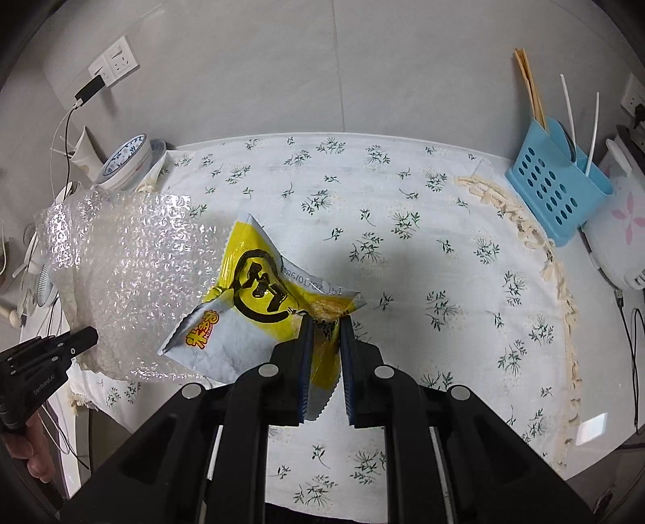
Which sits in front relative to the camera, pixel (385, 335) or pixel (275, 105)?
=> Looks like pixel (385, 335).
Locate a snack wrapper with one point.
=> (250, 306)
Where in the image do you see the table, and how far from the camera (in cm)?
=> (403, 250), 29 cm
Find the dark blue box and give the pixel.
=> I can't find the dark blue box in this picture.
